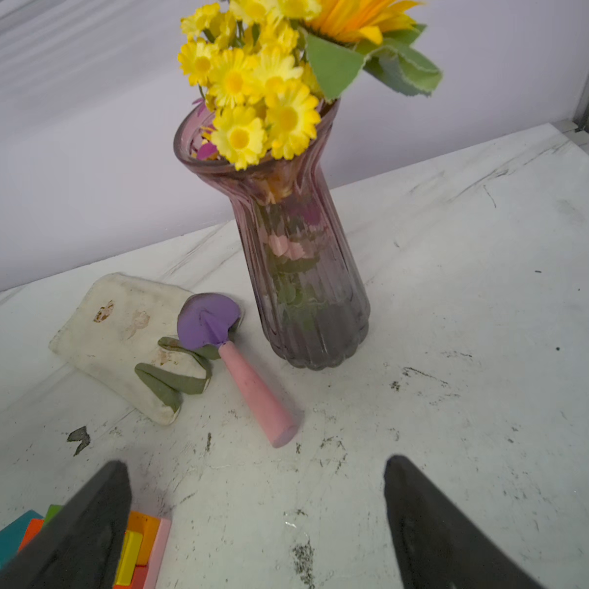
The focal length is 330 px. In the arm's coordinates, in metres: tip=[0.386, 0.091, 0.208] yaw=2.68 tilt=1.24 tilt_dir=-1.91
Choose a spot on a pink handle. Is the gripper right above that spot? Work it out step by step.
Pink handle: pixel (279, 426)
Spot straight below the gripper: (345, 553)
Gap right in the picture ≈ -0.035 m
Gap up in the picture ≈ 0.077 m
Picture right, in the arm's axes = (cos(yaw), sin(yaw)) = (cos(2.68), sin(2.68)) = (-0.895, 0.445)
Picture up, in the arm's axes = (-sin(yaw), cos(yaw)) = (-0.445, -0.895)
Move = gap right × picture right + gap up × picture up = -0.035 × (-0.895, 0.445) + 0.077 × (-0.445, -0.895) = (-0.003, -0.084) m
Target = tip + move = (0.386, 0.091) + (-0.003, -0.084) = (0.383, 0.007) m
Length of the move = √((-0.003)² + (-0.084)²) = 0.084 m
Lined up (within 0.02 m)? 0.084 ≥ 0.02, so no
